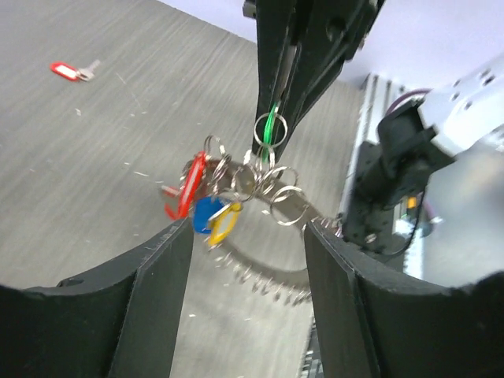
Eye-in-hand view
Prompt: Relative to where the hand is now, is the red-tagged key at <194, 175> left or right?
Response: I'd say left.

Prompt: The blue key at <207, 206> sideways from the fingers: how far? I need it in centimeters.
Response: Roughly 2.7 centimeters left for the blue key at <207, 206>.

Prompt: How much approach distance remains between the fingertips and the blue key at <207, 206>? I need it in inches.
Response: It's 1.5 inches.

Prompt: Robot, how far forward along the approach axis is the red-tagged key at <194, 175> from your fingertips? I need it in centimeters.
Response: Roughly 5.2 centimeters.

